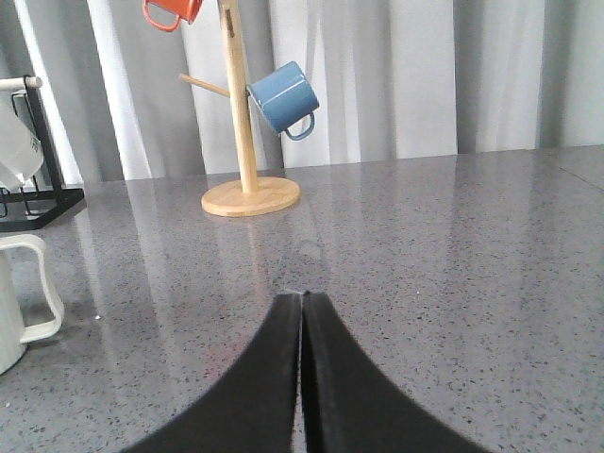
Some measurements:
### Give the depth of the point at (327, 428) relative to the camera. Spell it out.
six centimetres

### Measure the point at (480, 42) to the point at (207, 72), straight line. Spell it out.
forty-two centimetres

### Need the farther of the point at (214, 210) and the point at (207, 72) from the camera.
the point at (207, 72)

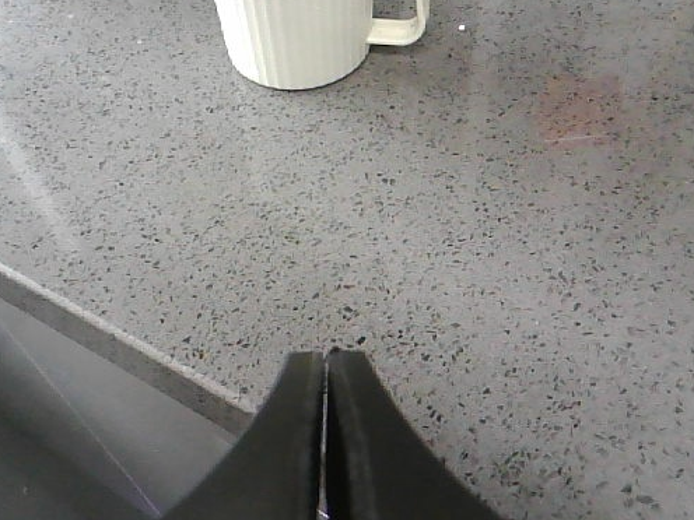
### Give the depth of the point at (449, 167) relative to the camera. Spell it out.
thirty-one centimetres

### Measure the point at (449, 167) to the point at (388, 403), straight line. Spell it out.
twenty-three centimetres

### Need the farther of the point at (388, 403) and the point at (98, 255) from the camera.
the point at (98, 255)

